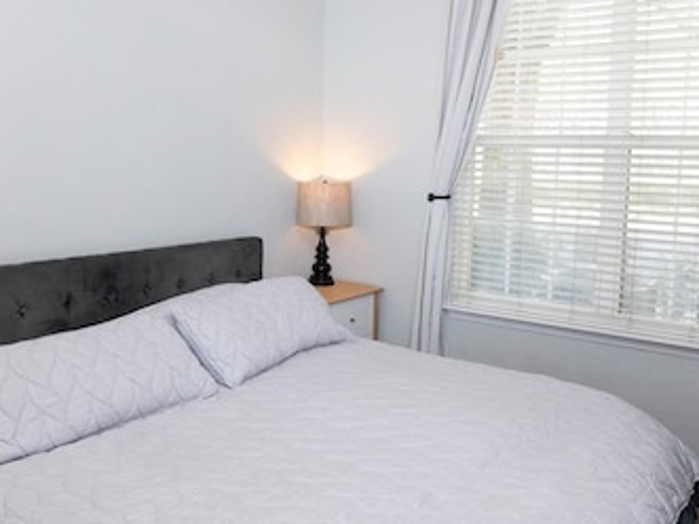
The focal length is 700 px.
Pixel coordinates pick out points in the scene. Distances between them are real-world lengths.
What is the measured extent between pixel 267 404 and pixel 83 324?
94cm

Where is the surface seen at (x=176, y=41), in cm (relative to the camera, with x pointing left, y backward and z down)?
(80, -320, -102)

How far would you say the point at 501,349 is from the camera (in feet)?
11.9

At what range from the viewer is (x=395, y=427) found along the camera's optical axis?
2.16 meters

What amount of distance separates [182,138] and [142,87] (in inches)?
12.4

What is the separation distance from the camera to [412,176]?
3.83 m

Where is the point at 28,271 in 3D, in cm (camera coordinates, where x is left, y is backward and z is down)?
(120, -263, 3)

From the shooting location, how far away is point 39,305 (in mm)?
2659

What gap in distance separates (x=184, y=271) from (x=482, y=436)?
5.46ft

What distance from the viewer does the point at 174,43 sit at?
10.5 feet

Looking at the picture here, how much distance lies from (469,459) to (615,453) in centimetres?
42

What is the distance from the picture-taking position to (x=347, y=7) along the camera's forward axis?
392cm

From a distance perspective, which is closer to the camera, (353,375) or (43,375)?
(43,375)

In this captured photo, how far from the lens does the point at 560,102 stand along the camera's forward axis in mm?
3326

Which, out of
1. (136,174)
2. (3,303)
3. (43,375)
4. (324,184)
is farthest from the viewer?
(324,184)

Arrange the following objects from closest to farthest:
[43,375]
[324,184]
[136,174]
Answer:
[43,375] < [136,174] < [324,184]

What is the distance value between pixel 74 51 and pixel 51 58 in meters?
0.11

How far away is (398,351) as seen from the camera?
298 centimetres

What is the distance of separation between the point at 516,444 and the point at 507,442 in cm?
3

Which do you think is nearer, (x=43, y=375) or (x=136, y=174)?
(x=43, y=375)

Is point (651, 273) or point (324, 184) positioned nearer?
point (651, 273)

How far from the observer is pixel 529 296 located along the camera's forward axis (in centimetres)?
355

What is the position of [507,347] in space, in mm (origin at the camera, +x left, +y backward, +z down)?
(-809, -3621, 432)
